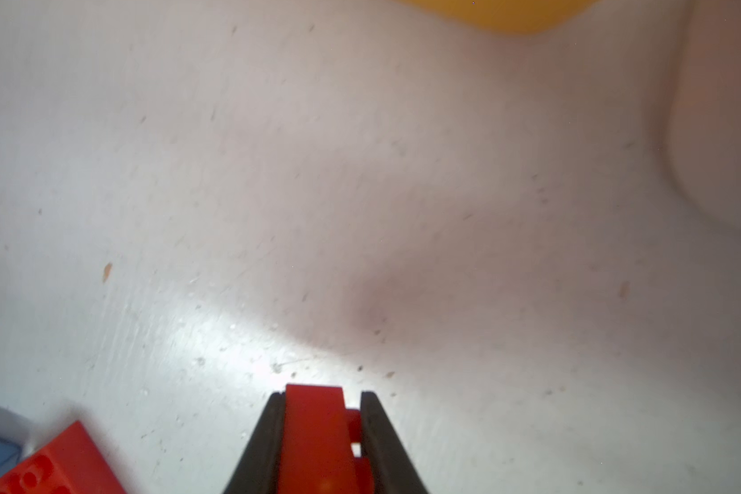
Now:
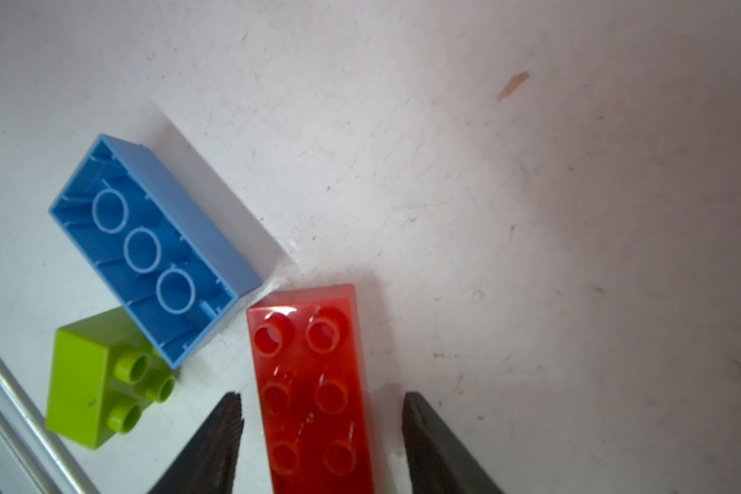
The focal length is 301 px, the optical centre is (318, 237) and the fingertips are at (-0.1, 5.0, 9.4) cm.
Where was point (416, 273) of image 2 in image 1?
[108, 395]
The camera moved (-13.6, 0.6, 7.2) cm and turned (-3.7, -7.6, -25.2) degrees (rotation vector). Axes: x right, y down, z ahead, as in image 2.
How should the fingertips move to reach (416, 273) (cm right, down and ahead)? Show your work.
In image 1: (108, 395)
Lens distortion: small
With the camera's turn undone = (108, 395) rotated by (3.7, 7.6, 25.2) degrees = (128, 275)
Parallax in x = 128 - 416 = -288 px
Pixels from centre = 128 - 318 = -190 px
Depth = (focal length * move right - pixels from centre * move ahead) / parallax = (301 * (-13.6) - (-190) * 7.2) / (-288) = (-4093.6 - (-1368)) / (-288) = -2725.6 / (-288) = 9.5 cm
Right of the camera = (x - centre x) * depth / focal length = (416 - 318) * 9.5 / 301 = 3.1 cm
Down from the camera = (y - centre y) * depth / focal length = (273 - 237) * 9.5 / 301 = 1.1 cm
Offset = (right, down, depth) - fingertips = (3.1, 1.1, 9.5) - (-0.1, 5.0, 9.4) = (3.2, -3.9, 0.1) cm
Between the fingers? no
